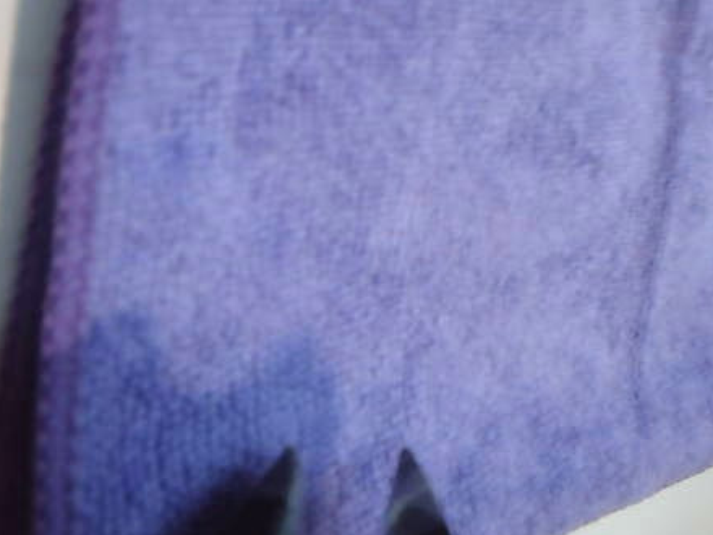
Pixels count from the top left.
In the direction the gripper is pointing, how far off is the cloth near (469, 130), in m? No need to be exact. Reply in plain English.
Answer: The gripper's remaining advance to be level with the cloth near (469, 130) is 0.07 m.
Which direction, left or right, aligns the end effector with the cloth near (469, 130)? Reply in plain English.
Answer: With the gripper as reference, the cloth near (469, 130) sits to the right.
